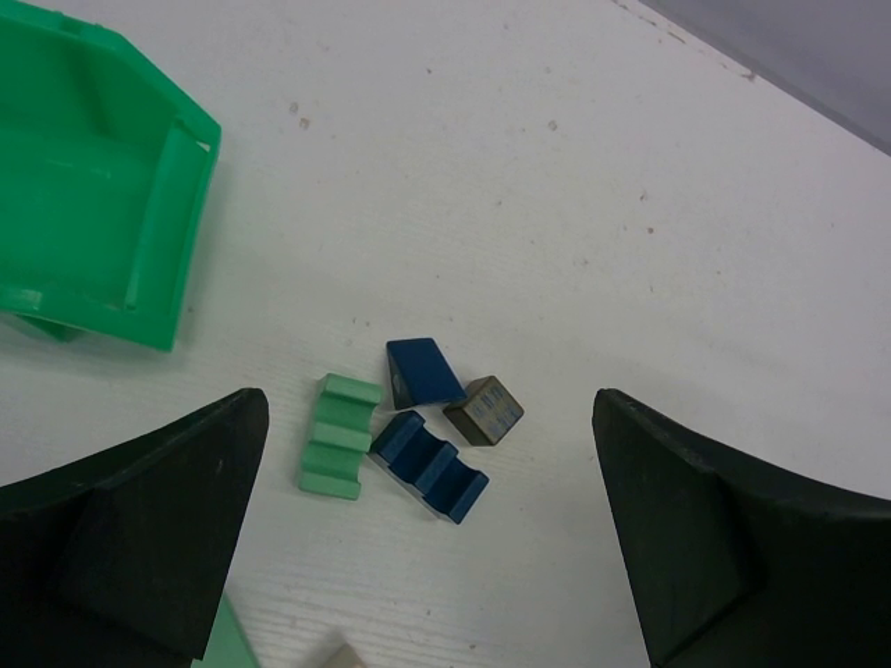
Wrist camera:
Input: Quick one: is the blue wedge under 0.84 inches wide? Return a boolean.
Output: false
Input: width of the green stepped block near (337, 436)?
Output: ~1.3 inches
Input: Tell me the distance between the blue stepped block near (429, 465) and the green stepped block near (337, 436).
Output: ~2.0 inches
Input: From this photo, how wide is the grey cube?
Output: ~1.5 inches
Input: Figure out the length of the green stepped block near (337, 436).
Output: ~2.3 inches
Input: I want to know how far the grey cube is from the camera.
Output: ~12.0 inches
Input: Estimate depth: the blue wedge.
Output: ~11.9 inches
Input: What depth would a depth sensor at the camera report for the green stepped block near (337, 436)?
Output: ~10.7 inches
